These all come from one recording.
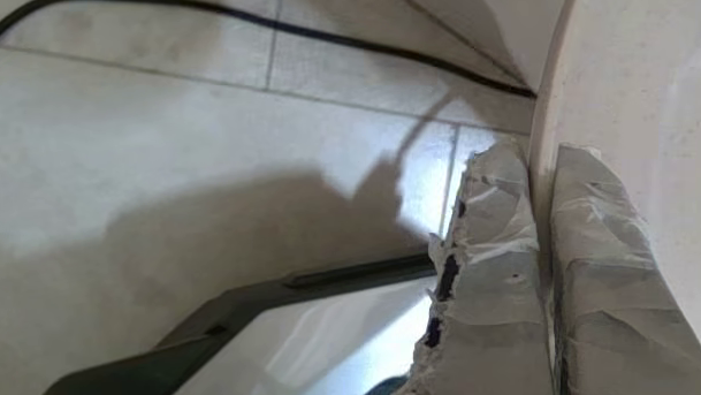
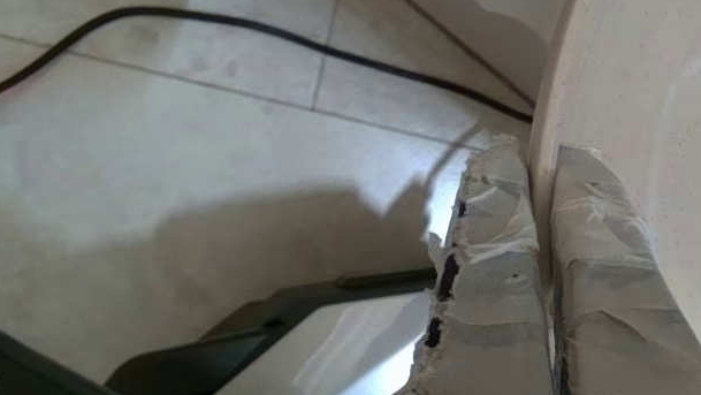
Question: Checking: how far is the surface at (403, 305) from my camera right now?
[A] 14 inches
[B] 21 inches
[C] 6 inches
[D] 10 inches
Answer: [B]

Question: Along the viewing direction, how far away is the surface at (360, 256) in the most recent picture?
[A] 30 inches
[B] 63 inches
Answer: [A]

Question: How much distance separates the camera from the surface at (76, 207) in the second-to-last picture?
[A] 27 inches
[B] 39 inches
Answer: [A]

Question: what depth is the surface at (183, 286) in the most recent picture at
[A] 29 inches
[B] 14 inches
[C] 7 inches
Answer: [A]

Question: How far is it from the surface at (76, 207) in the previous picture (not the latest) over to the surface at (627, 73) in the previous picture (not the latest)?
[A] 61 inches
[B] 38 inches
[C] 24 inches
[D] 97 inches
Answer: [C]

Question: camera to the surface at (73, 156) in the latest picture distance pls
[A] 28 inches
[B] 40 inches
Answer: [A]

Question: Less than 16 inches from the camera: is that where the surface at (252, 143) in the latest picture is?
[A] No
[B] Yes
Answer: [A]

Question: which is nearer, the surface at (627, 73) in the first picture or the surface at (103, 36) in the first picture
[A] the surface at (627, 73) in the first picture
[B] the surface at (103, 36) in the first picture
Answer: [A]

